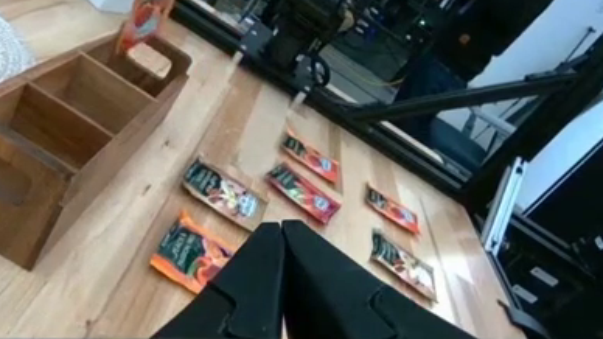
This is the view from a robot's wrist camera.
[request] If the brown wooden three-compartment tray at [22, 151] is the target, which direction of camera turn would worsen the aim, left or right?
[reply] right
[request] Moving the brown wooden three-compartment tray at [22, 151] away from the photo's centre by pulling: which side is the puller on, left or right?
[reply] left
